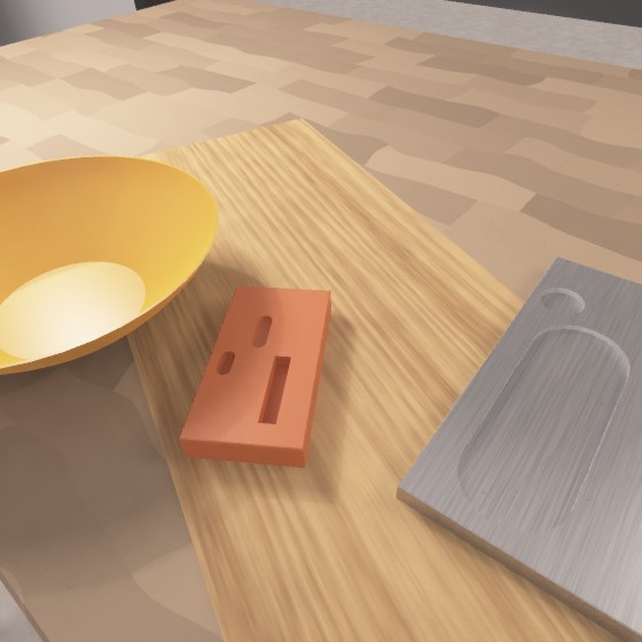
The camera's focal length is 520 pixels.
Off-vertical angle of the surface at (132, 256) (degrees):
52 degrees
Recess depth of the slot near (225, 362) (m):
0.006 m
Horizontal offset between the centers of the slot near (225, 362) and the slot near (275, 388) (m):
0.033 m
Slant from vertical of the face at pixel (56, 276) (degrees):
90 degrees
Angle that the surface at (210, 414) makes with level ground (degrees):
0 degrees
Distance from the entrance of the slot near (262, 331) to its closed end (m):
0.004 m
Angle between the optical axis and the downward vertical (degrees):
47 degrees
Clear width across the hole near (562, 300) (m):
0.025 m
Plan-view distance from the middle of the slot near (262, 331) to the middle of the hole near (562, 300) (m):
0.180 m
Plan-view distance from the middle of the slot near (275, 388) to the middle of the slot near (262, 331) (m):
0.043 m
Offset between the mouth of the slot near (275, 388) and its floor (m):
0.007 m
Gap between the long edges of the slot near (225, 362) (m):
0.008 m
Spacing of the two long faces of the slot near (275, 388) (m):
0.009 m
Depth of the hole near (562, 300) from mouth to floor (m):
0.004 m
